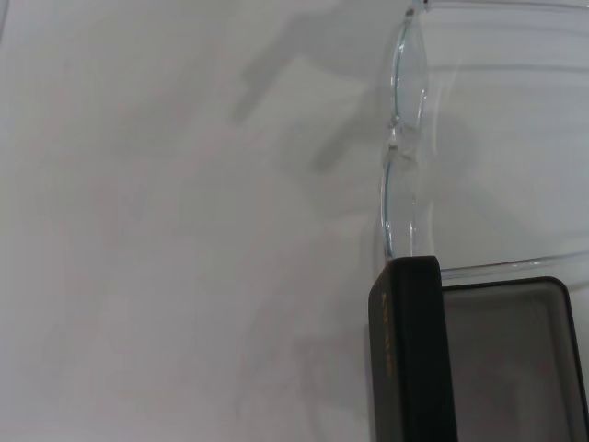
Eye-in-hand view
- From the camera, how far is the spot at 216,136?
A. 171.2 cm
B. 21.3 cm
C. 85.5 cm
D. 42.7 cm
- D
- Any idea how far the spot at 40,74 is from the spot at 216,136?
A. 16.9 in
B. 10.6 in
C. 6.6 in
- C
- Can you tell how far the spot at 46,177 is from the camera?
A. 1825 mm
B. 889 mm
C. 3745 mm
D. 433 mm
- D
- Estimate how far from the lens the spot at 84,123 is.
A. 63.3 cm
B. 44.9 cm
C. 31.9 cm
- B
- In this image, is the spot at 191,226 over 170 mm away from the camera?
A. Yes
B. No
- A
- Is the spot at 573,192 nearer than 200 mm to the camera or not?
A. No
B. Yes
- A
